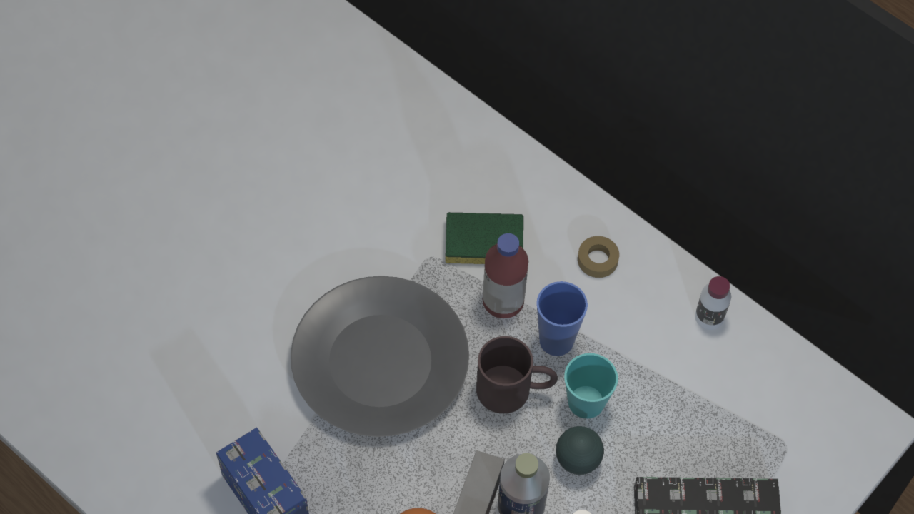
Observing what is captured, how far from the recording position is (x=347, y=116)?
267.2 cm

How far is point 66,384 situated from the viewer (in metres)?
2.440

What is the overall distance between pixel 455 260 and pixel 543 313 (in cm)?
17.2

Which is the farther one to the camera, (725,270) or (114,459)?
(725,270)

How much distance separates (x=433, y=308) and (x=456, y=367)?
0.101 metres

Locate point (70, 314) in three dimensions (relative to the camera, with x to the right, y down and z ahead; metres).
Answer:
(-0.562, 0.083, 2.495)

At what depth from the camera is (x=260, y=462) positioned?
2.296 metres

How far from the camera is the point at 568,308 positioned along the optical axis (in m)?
2.446

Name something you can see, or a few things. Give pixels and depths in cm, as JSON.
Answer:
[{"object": "plate", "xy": [380, 356], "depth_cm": 246.4}, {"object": "sponge", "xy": [478, 234], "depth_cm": 254.0}]

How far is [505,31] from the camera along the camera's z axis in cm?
282.8

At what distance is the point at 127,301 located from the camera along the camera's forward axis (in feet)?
8.223

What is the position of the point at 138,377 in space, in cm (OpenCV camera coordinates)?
(-45.3, 17.1, 244.7)

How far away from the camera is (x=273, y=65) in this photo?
2.716 metres

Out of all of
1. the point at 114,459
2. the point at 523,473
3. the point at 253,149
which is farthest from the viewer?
the point at 253,149

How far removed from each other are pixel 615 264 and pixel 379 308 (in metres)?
0.354

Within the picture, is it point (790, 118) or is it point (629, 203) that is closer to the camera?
point (790, 118)

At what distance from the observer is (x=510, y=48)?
2.852m

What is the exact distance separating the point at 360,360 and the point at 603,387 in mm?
348
